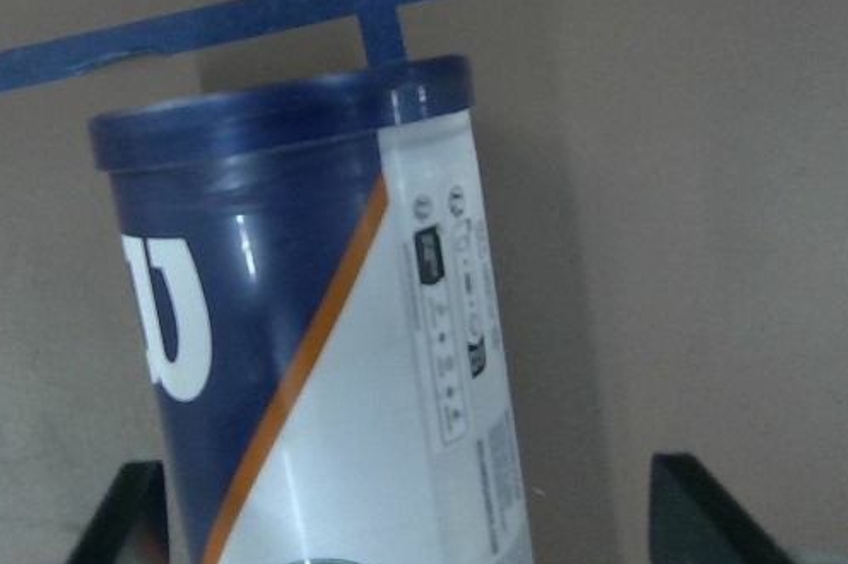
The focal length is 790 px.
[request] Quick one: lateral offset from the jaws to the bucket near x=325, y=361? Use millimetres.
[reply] Maybe 15 mm left.
